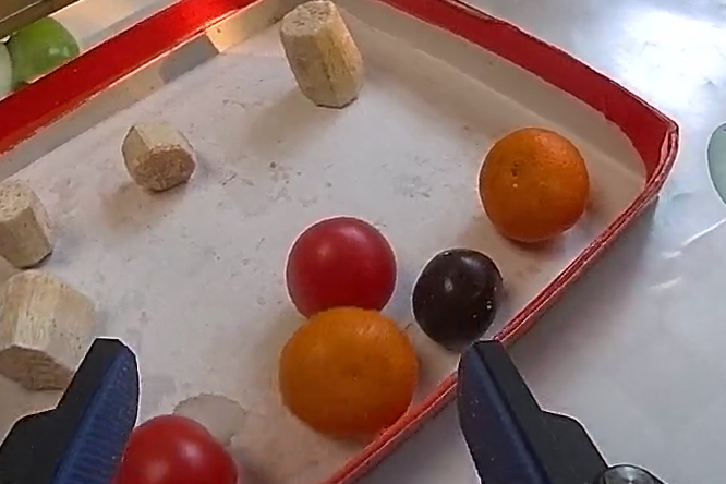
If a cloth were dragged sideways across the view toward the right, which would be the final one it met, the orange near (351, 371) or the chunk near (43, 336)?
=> the orange
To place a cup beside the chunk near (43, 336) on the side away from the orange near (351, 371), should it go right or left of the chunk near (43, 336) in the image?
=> left
